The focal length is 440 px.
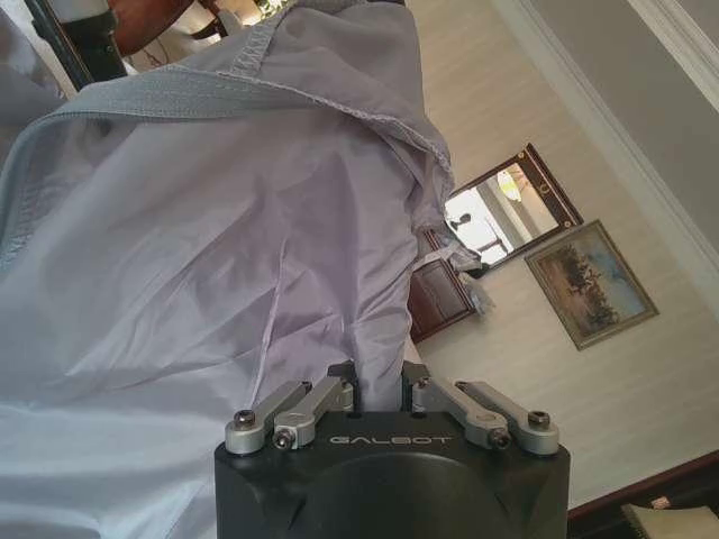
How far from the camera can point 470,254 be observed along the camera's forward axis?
10.476 ft

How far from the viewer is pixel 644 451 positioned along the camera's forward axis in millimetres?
3122

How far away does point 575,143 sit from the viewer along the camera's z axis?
3458 millimetres

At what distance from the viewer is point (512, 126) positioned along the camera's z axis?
3605 mm

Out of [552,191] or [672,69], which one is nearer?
[672,69]

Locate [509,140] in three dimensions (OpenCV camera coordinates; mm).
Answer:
(1279, -1086, 3600)

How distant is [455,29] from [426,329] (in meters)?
2.654

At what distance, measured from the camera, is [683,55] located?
95.08 inches

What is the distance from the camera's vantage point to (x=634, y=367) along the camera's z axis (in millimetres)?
3194

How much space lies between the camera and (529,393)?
3.375 metres

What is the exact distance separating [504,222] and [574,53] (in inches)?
55.73

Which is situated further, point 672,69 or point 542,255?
point 542,255

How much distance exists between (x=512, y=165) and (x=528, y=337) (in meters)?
1.378

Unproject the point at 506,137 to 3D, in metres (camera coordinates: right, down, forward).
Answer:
(1.254, -1.116, 3.609)

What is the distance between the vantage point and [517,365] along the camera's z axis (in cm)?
342.1

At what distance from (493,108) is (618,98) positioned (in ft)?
2.984

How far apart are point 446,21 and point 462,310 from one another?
2.598 metres

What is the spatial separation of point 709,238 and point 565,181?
1.041 m

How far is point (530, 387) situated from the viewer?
3376 millimetres

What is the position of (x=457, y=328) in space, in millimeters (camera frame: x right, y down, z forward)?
(843, 454, 3571)

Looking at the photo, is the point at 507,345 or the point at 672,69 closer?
the point at 672,69
